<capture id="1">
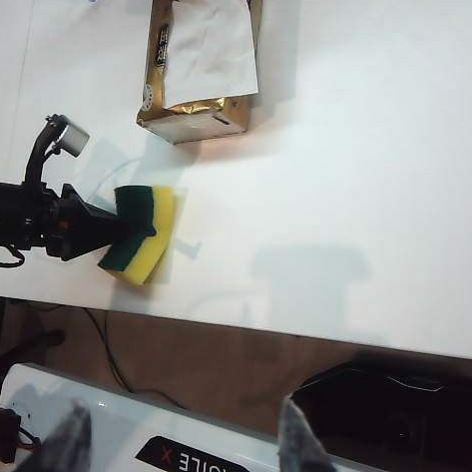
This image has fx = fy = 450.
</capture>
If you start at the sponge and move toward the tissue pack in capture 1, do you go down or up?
up
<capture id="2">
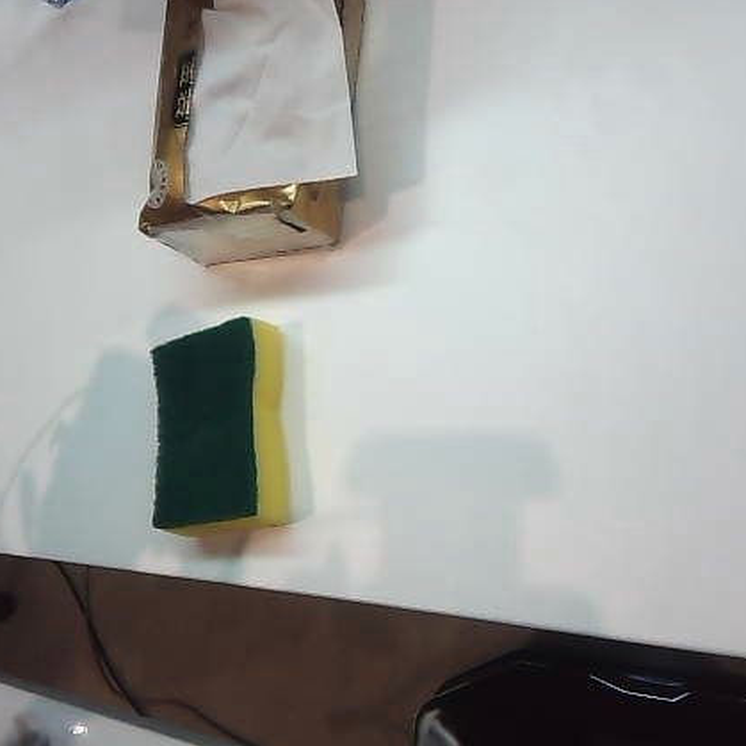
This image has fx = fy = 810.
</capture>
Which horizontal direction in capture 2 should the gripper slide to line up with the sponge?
left
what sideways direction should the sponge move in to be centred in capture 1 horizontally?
right
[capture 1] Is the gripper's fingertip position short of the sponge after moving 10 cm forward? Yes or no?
yes
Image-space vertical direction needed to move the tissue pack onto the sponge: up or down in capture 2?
down
